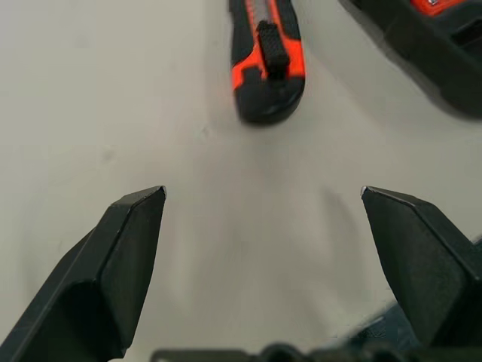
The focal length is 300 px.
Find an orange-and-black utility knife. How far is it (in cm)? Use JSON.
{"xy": [268, 59], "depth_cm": 14.1}
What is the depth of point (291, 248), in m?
0.131
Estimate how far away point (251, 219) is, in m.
0.135
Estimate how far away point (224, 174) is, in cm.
14.1
